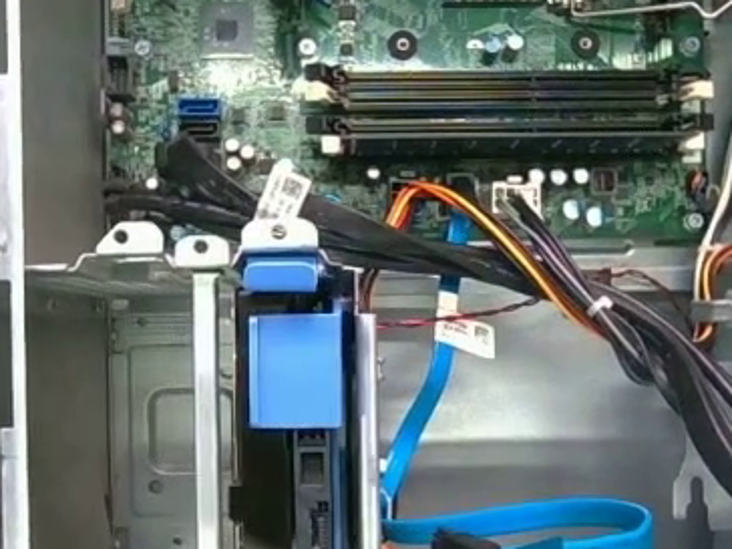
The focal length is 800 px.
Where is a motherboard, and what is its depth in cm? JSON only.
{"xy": [338, 9], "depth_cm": 32.4}
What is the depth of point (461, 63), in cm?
32.7
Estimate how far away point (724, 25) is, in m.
0.339
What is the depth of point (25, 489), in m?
0.173
